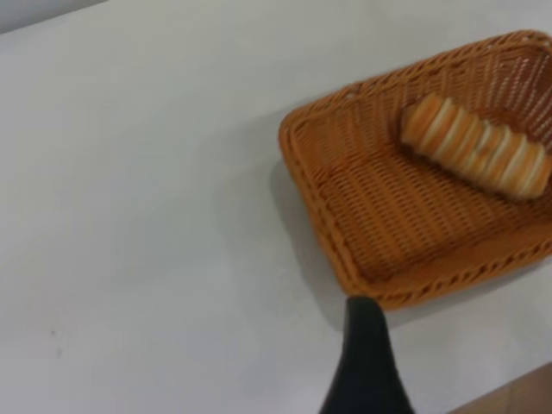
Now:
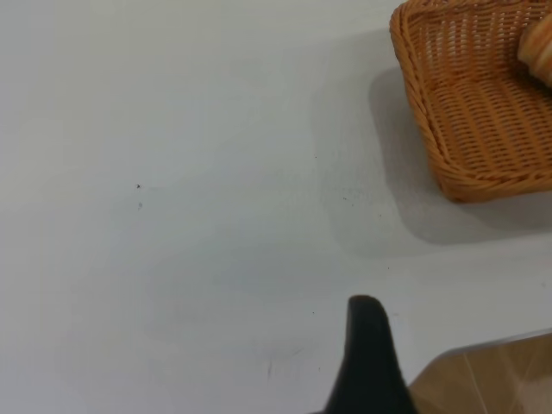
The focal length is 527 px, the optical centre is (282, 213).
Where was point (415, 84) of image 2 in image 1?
[312, 204]
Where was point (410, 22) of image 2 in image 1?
[297, 132]
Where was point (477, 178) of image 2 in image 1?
[385, 297]
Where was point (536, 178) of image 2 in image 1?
[438, 286]
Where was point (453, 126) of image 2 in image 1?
[354, 213]
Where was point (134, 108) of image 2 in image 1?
[29, 245]
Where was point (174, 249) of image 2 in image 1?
[103, 400]
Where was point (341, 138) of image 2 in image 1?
[252, 240]
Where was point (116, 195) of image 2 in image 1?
[29, 351]
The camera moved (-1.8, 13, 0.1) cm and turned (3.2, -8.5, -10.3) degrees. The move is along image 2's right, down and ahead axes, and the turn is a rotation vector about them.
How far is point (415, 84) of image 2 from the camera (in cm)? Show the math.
Match in image 1: (312, 204)
Lens distortion: small
Corrected for the turn = (312, 204) rotated by (-3.2, 8.5, 10.3) degrees = (390, 246)
Parallax in y = 246 - 84 = 162 px
Pixels from centre = 246 - 213 = 33 px
Depth = (focal length * move down - pixels from centre * move ahead) / parallax = (527 * 13 - 33 * 0.1) / 162 = (6851 - 3.3) / 162 = 6847.7 / 162 = 42.3 cm
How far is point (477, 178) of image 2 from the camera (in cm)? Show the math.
Match in image 1: (385, 297)
Lens distortion: small
Corrected for the turn = (385, 297) rotated by (-3.2, 8.5, 10.3) degrees = (450, 357)
Parallax in y = 357 - 178 = 179 px
Pixels from centre = 357 - 213 = 144 px
Depth = (focal length * move down - pixels from centre * move ahead) / parallax = (527 * 13 - 144 * 0.1) / 179 = (6851 - 14.4) / 179 = 6836.6 / 179 = 38.2 cm
